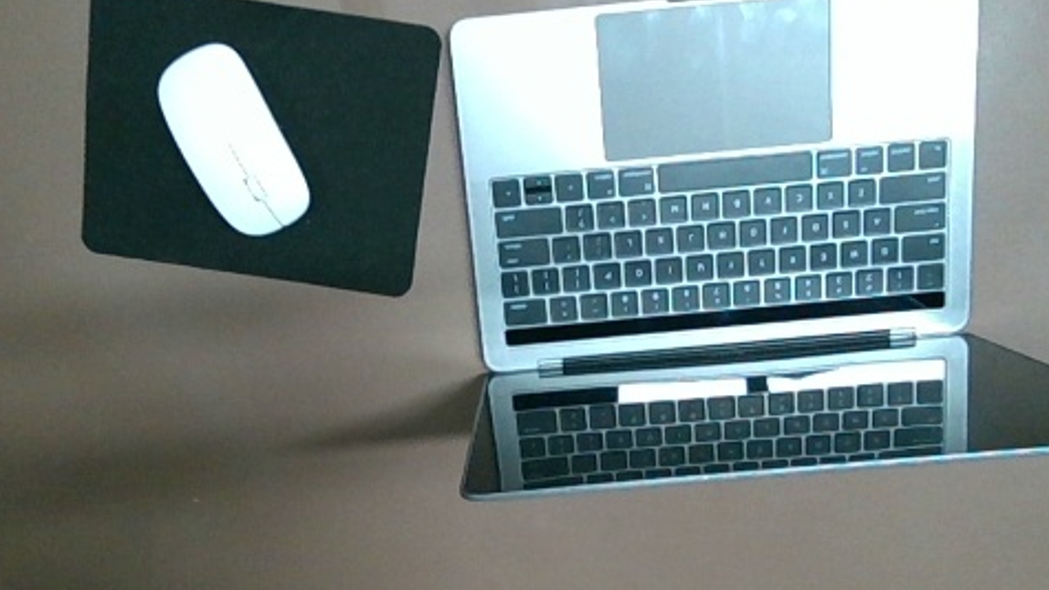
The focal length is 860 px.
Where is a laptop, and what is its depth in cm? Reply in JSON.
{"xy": [718, 186], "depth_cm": 51.1}
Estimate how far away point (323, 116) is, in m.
0.51
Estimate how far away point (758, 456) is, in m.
0.37
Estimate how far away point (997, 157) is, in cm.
51.1
